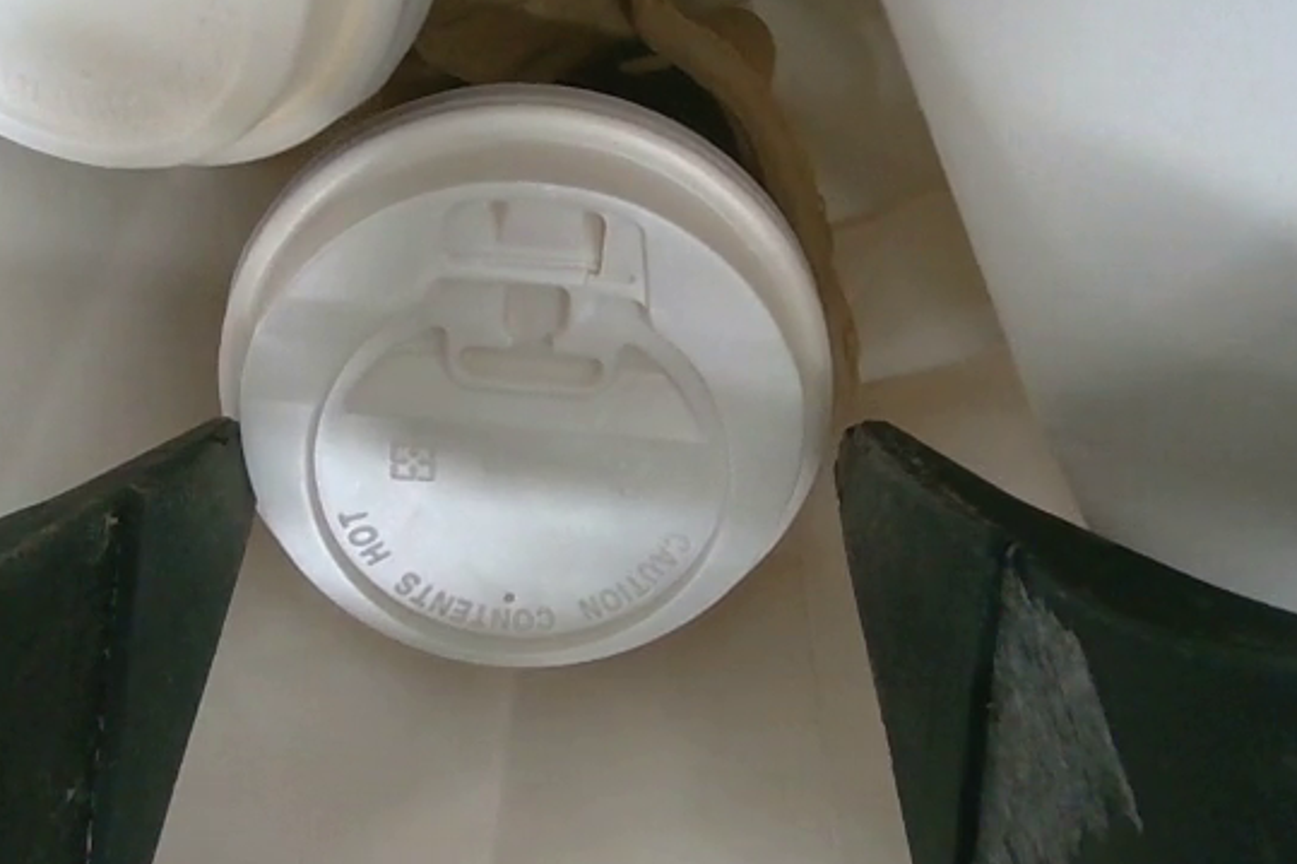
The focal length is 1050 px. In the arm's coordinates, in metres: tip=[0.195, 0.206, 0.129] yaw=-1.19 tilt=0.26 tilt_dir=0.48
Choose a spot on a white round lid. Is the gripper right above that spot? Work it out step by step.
White round lid: pixel (528, 345)
Where the gripper would land: (541, 441)
Error right in the picture: about -0.001 m
Error up in the picture: about 0.019 m
Picture right, in the arm's axes = (cos(yaw), sin(yaw)) = (cos(-1.19), sin(-1.19)) = (0.372, -0.928)
Picture up, in the arm's axes = (-sin(yaw), cos(yaw)) = (0.928, 0.372)
Move = error right * picture right + error up * picture up = -0.001 * (0.372, -0.928) + 0.019 * (0.928, 0.372) = (0.017, 0.008) m
New position = tip + move = (0.195, 0.206) + (0.017, 0.008) = (0.212, 0.214) m
Length of the move = sqrt(0.017^2 + 0.008^2) = 0.019 m
Lined up (within 0.02 m)? 0.019 < 0.02, so yes
